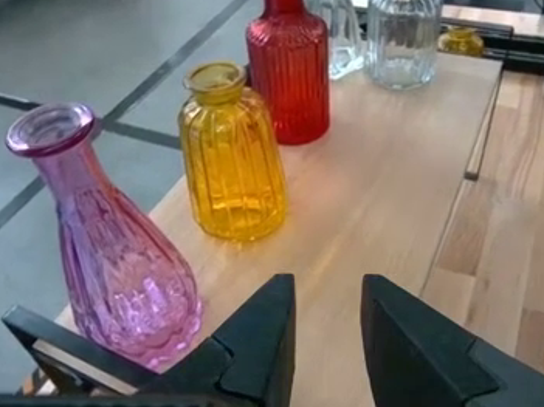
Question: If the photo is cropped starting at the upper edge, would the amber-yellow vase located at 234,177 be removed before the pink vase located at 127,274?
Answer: yes

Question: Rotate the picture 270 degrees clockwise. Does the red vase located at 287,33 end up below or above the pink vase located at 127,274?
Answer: above

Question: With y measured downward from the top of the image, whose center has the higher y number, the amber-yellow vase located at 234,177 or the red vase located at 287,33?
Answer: the amber-yellow vase

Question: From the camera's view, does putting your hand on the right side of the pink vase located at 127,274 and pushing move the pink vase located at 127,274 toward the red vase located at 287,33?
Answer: no

